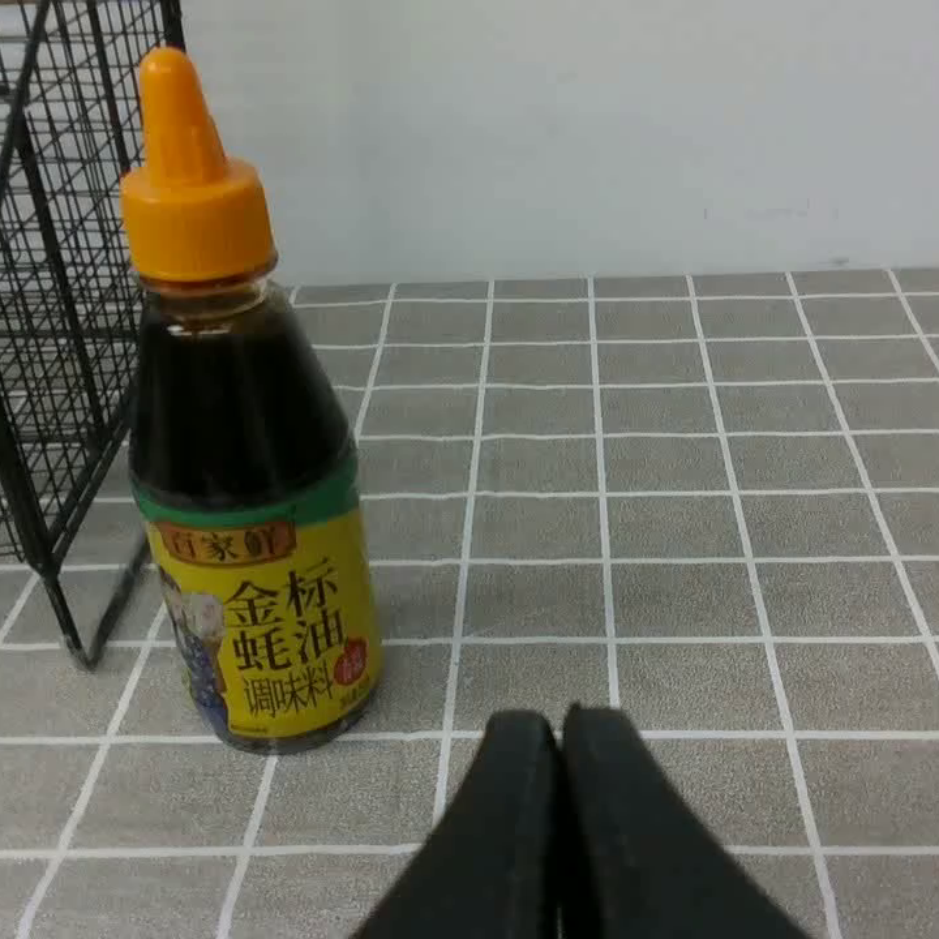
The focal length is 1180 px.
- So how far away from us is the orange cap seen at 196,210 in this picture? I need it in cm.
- I'd estimate 24.8 cm.
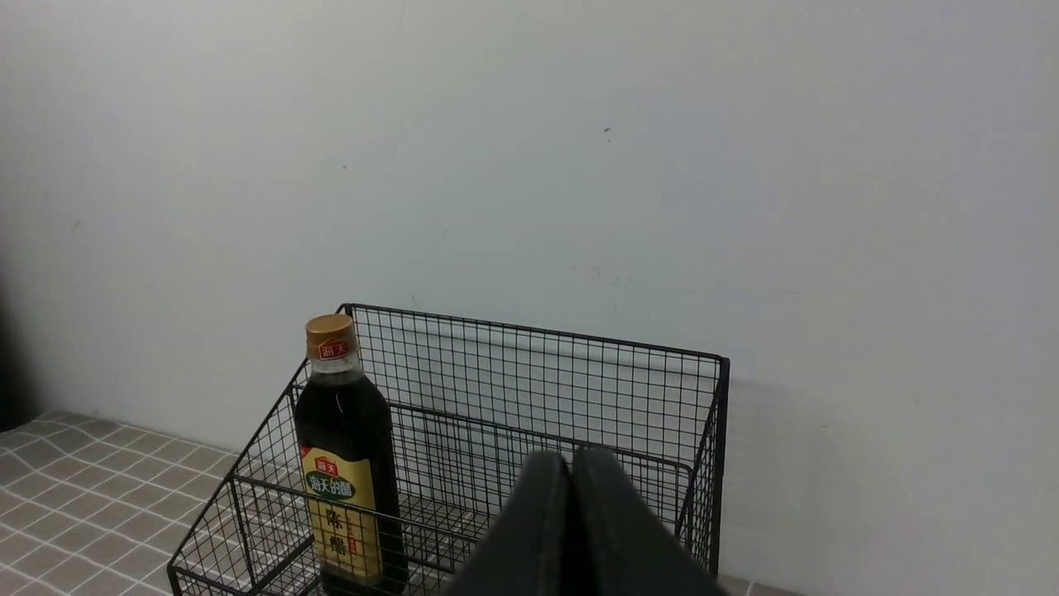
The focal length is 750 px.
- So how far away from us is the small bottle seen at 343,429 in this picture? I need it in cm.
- I'd estimate 56.2 cm.
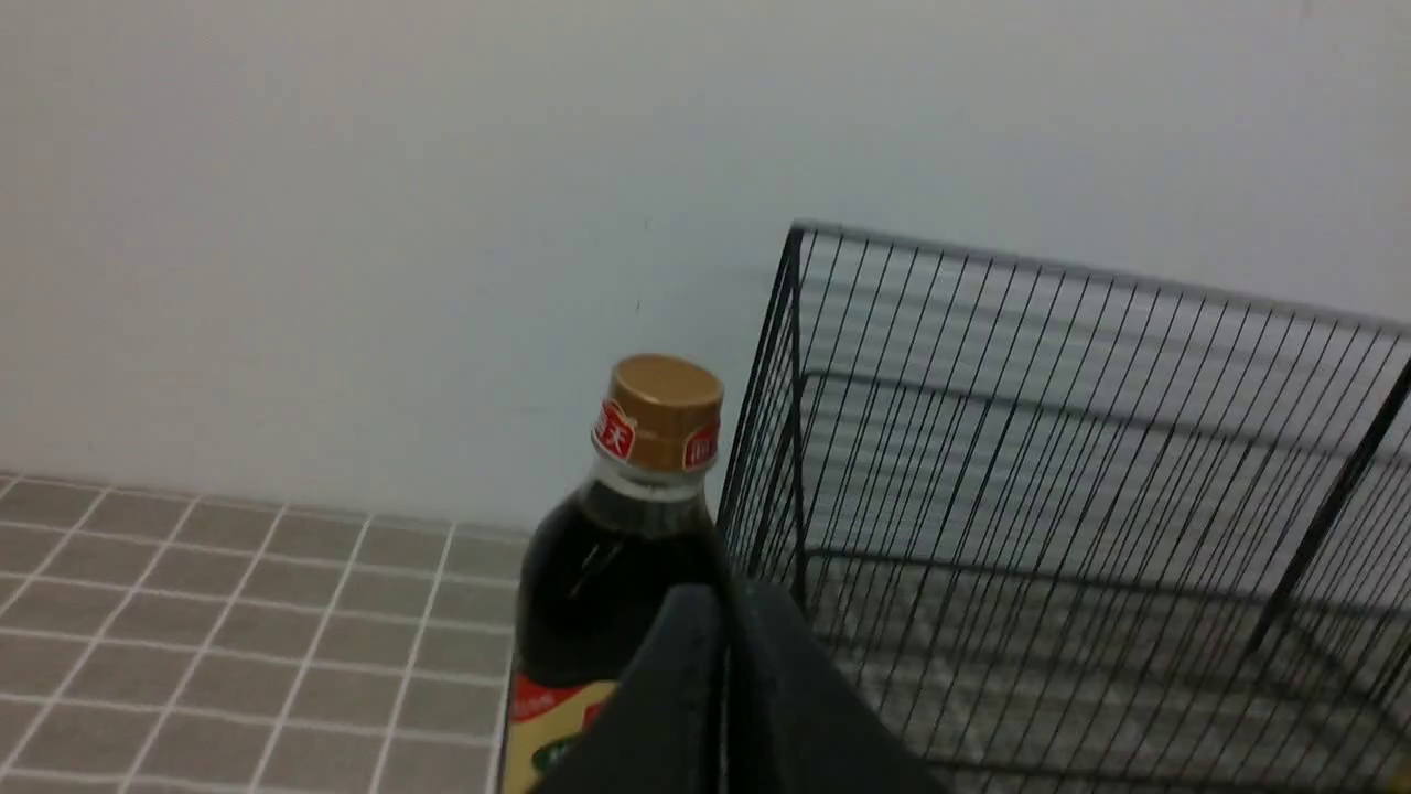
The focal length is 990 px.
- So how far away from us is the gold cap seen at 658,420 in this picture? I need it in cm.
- I'd estimate 27.3 cm.
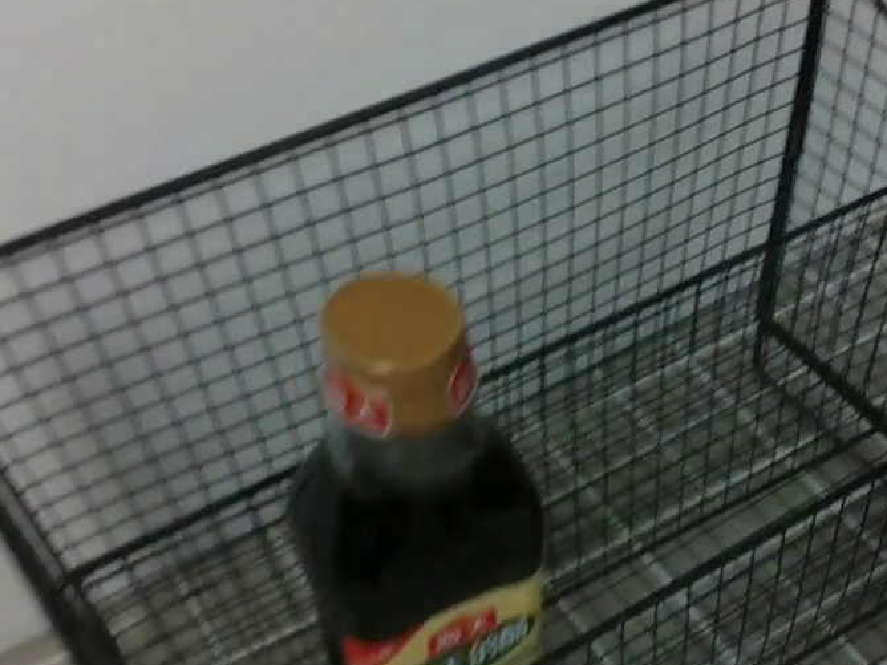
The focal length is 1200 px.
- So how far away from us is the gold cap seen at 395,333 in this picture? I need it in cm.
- I'd estimate 27.1 cm.
